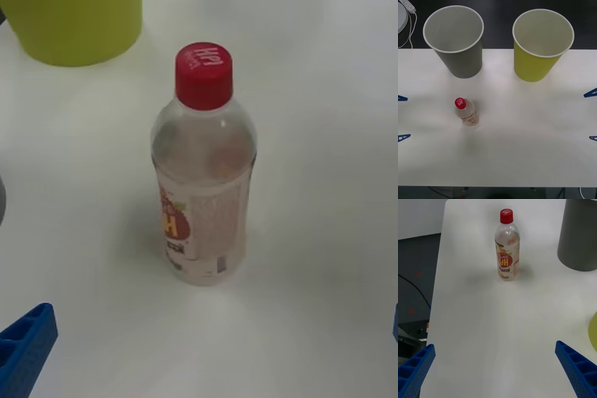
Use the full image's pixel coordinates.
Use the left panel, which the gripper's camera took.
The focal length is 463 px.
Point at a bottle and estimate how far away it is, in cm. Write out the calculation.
Position in the image: (202, 172)
Edge pixels: (153, 164), (254, 164)
Size in the image = 254 - 153 = 101 px
Real size ≈ 6.3 cm
Distance from the camera = focal length · real size / size in the image = 463 · 6.3 / 101 = 28.9 cm
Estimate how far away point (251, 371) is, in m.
0.353
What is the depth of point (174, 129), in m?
0.265
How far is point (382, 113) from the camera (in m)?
0.524
